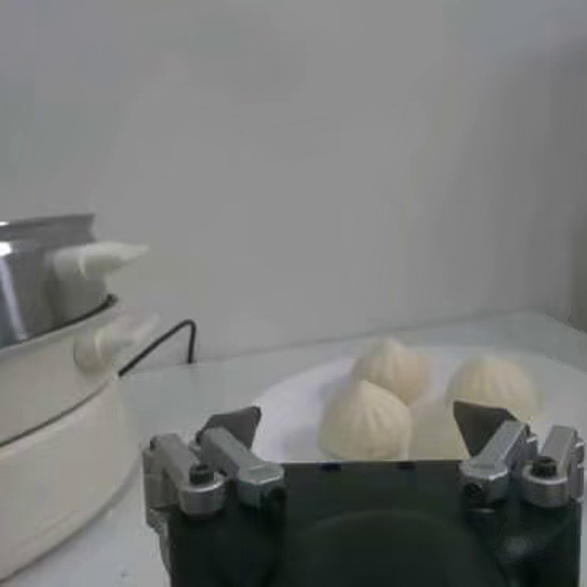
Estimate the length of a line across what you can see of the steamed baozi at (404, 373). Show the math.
Real size: about 6.6 cm
Edges: (365, 354), (426, 384)
Size in the image = sqrt((426 - 365)^2 + (384 - 354)^2) = 68 px
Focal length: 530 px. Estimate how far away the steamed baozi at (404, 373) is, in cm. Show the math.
Depth = focal length * real size / size in the image = 530 * 6.6 / 68 = 51.4 cm
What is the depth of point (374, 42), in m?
0.695
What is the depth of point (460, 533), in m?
0.130
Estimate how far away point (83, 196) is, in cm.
68.9
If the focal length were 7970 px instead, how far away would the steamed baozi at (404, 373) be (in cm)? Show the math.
Depth = focal length * real size / size in the image = 7970 * 6.6 / 68 = 773.6 cm
